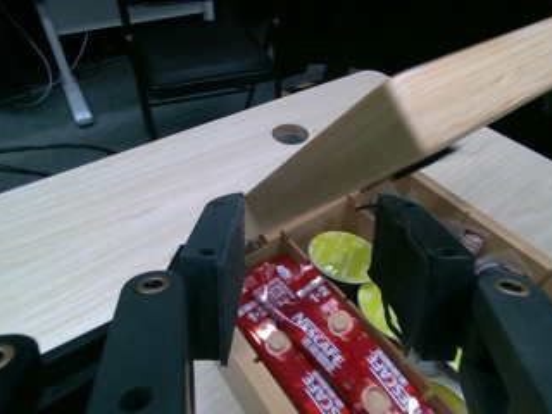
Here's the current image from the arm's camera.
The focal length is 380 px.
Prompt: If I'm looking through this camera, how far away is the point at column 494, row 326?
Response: about 6.1cm

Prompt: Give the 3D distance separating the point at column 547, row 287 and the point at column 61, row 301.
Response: about 38.5cm

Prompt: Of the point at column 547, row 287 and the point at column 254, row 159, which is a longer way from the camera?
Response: the point at column 254, row 159

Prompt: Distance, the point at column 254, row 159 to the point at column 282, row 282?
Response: about 24.6cm

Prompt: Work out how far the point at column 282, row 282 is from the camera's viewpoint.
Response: about 24.9cm

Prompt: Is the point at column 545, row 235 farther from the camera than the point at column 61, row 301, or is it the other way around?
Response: the point at column 545, row 235

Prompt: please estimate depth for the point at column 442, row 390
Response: about 21.3cm

